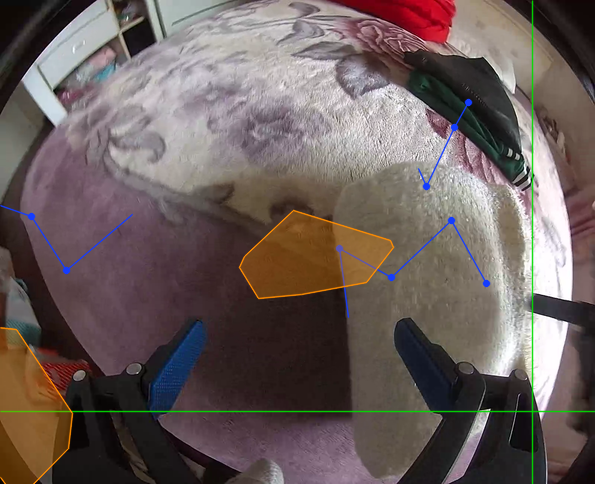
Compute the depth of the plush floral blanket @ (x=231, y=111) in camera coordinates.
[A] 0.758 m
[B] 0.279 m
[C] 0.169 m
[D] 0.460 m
[B]
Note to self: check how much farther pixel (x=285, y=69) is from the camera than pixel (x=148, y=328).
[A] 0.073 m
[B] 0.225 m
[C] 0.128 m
[C]
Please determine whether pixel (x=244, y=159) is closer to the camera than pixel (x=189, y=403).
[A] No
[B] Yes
[A]
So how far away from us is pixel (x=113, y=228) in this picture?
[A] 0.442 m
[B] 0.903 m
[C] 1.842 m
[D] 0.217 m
[D]
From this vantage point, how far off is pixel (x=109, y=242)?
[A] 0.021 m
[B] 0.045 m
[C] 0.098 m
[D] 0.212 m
[D]
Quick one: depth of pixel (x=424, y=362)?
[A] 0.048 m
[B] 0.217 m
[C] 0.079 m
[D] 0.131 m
[C]
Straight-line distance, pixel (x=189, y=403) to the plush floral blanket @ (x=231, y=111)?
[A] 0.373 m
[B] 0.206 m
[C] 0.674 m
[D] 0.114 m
[A]
